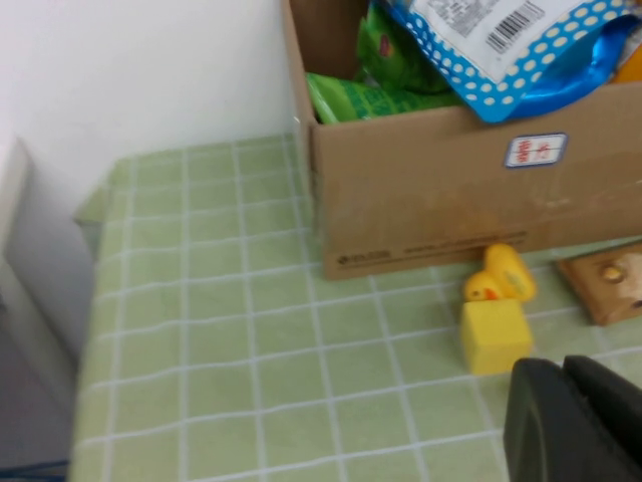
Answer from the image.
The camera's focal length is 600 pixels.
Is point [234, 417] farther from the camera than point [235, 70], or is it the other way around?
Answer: point [235, 70]
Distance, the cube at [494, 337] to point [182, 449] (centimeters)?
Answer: 22.3 cm
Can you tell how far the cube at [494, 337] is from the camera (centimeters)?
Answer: 41.2 cm
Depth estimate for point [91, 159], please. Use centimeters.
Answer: 66.5 cm
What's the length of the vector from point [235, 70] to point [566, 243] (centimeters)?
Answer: 35.5 cm
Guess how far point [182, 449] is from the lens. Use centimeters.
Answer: 41.0 cm
